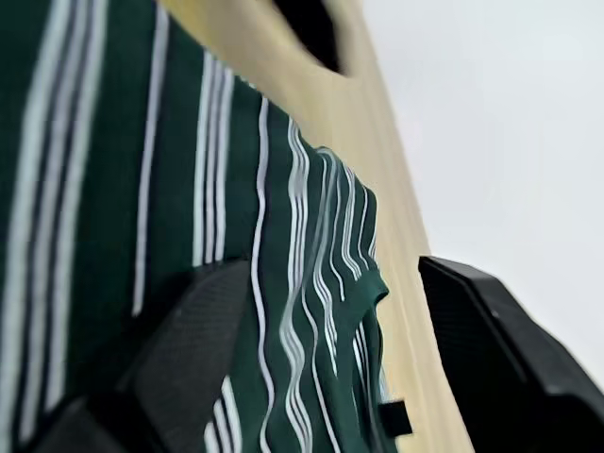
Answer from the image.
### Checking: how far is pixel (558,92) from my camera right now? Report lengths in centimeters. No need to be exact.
About 49 cm from the camera.

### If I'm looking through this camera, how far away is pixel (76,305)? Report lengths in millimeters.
The depth is 66 mm.

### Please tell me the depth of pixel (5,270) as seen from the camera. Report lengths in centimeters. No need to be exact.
That's 6 cm.

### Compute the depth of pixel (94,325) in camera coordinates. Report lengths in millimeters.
Pixel (94,325) sits about 68 mm away.

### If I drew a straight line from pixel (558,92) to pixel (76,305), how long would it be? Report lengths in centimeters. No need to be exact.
Somewhere around 71 cm.

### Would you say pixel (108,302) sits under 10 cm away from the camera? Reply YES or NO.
YES

